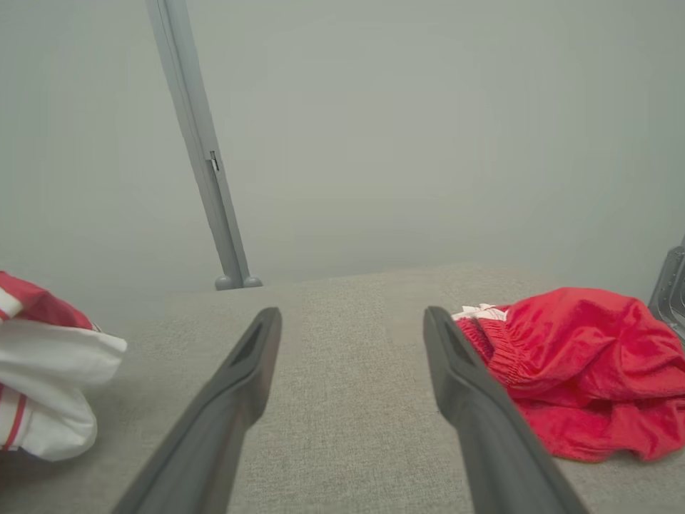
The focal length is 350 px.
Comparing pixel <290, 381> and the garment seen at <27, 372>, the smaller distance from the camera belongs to the garment seen at <27, 372>.
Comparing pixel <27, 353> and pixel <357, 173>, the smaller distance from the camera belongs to pixel <27, 353>.
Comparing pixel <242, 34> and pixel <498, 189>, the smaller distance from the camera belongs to pixel <242, 34>.
